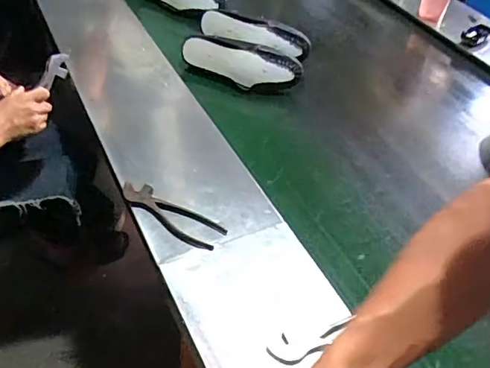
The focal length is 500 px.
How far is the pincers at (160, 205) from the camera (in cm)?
80.4
